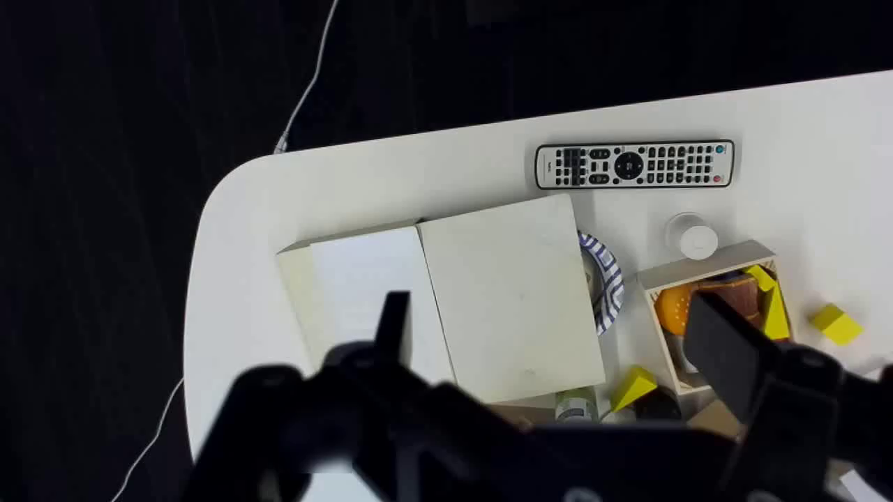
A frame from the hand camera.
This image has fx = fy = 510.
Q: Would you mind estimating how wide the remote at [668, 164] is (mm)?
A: About 48 mm, judging by the image.
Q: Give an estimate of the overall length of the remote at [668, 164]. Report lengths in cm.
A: Probably 20.2 cm.
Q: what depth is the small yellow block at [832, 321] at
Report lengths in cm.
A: Roughly 54.2 cm.
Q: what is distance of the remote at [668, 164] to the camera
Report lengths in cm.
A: Roughly 54.5 cm.
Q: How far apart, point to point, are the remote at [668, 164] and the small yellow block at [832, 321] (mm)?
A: The distance is about 240 mm.
